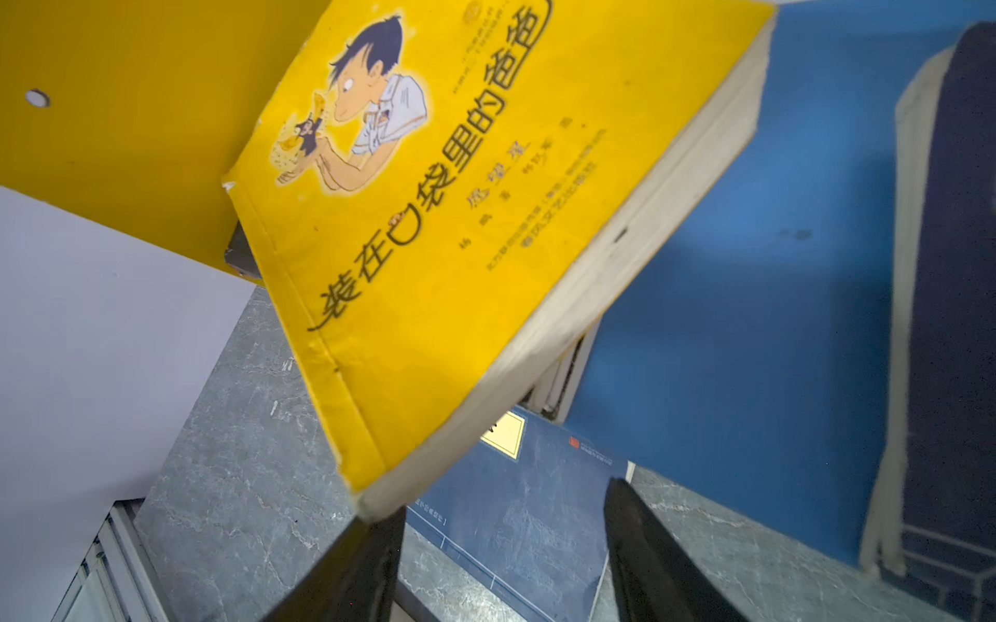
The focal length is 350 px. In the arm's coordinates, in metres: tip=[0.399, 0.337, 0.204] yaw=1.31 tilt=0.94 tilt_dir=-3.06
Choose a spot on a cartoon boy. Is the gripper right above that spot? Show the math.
Cartoon boy: at (385, 112)
Spot straight below the gripper: (556, 488)
Gap right in the picture ≈ -0.039 m
Gap up in the picture ≈ 0.125 m
Picture right, in the arm's axes = (cos(yaw), sin(yaw)) = (cos(1.31), sin(1.31)) = (0.258, 0.966)
Picture up, in the arm's axes = (-sin(yaw), cos(yaw)) = (-0.966, 0.258)
Move = gap right × picture right + gap up × picture up = -0.039 × (0.258, 0.966) + 0.125 × (-0.966, 0.258) = (-0.131, -0.005) m
Goal = tip + move = (0.399, 0.337) + (-0.131, -0.005) = (0.268, 0.332) m
Distance to move = √((-0.131)² + (-0.005)²) = 0.131 m
Lined up (within 0.02 m)? 0.131 ≥ 0.02, so no
